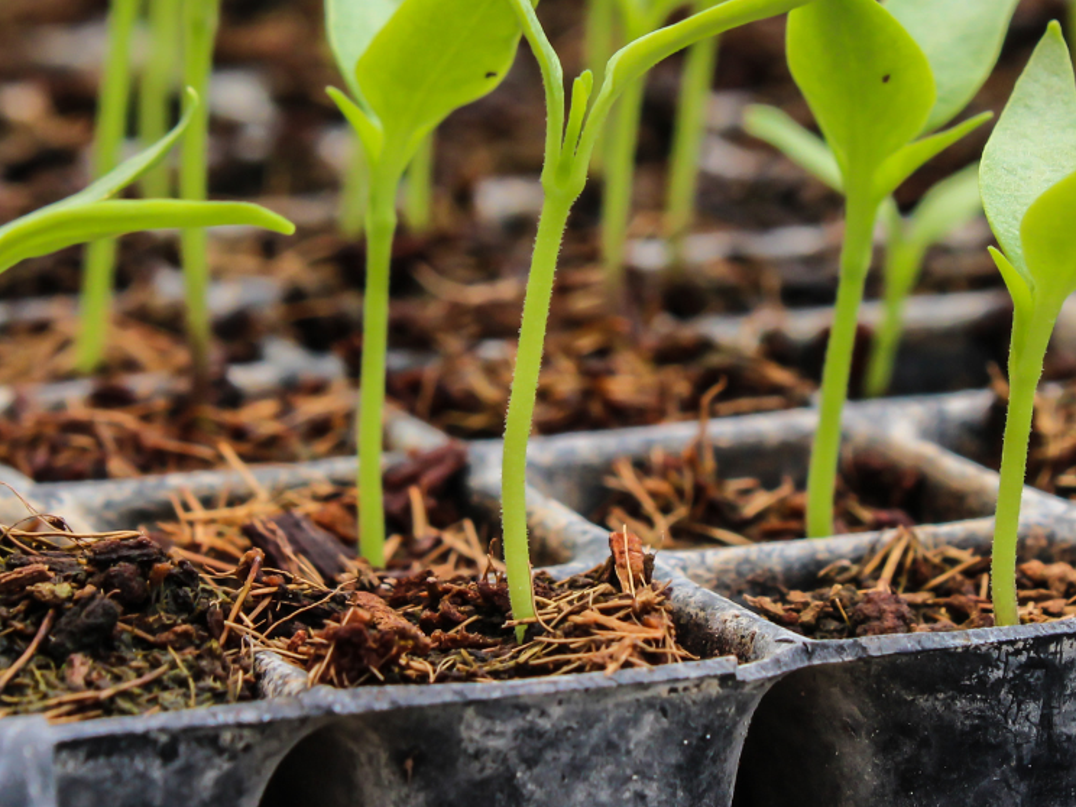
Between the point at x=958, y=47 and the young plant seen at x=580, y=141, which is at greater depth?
the point at x=958, y=47
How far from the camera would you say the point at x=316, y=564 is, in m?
approximately 0.243 metres
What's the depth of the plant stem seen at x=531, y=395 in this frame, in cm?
approximately 22.7 centimetres
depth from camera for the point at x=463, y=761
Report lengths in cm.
approximately 21.7 centimetres
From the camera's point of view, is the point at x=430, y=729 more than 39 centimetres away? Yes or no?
no
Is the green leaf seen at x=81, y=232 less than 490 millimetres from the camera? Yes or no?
yes
